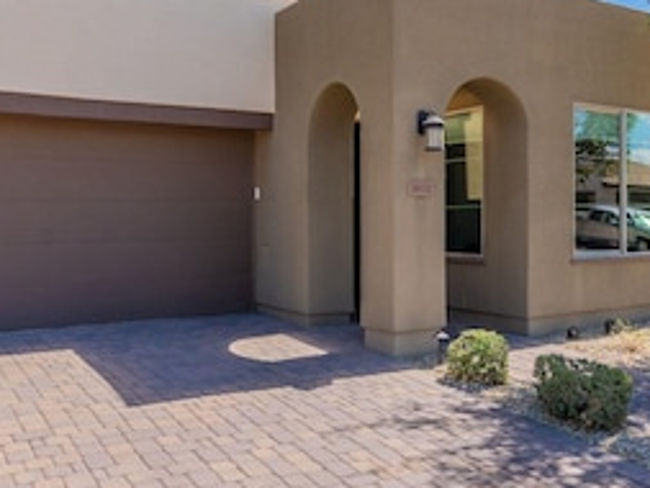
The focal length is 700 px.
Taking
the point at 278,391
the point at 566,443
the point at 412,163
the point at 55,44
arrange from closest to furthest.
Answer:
1. the point at 566,443
2. the point at 278,391
3. the point at 412,163
4. the point at 55,44

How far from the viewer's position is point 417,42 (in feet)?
27.1

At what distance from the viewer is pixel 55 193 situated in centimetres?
1047

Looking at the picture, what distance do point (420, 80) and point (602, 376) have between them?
4208mm

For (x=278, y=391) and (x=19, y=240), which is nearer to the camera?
(x=278, y=391)

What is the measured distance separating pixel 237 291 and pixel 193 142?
8.09 ft

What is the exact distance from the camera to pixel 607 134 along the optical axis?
32.5 feet

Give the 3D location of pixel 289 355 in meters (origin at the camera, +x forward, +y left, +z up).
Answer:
(8.54, 0.39, -1.35)

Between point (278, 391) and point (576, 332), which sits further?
point (576, 332)

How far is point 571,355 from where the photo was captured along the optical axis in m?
8.32

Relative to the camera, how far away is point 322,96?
9714mm

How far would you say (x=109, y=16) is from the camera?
1021 cm

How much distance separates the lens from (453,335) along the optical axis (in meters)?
9.27

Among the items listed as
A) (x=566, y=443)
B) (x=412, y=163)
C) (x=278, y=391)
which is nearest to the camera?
(x=566, y=443)

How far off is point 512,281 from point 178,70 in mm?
5743

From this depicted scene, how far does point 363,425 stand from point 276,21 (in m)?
7.26

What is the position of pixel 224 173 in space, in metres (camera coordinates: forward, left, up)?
(11.44, 1.54, 1.13)

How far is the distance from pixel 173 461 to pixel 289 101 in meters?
6.48

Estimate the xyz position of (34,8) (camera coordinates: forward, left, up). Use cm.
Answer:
(982, 381, 314)

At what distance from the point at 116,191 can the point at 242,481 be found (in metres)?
6.89

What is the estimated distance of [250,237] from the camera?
11618 mm

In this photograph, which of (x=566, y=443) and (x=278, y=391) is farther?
(x=278, y=391)

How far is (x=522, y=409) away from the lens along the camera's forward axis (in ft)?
20.4
